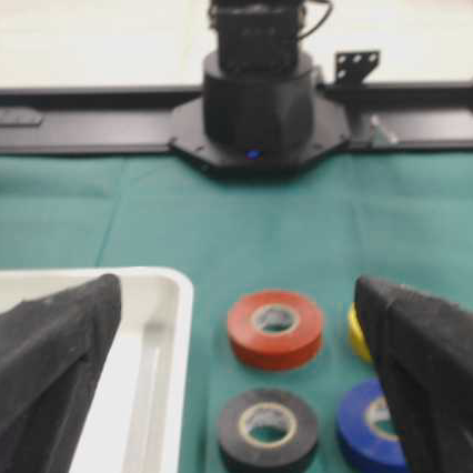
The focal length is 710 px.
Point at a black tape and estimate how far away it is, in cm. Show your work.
Location: (259, 461)
Edge pixels: (219, 436), (316, 436)
Apparent size = 316 - 219 = 97 px
Physical size ≈ 6.3 cm
Distance from the camera = focal length × physical size / apparent size = 710 × 6.3 / 97 = 46.1 cm
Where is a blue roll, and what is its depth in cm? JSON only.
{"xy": [370, 444], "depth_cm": 44.8}
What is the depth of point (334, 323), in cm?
57.0
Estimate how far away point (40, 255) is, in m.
0.655
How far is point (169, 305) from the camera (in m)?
0.557
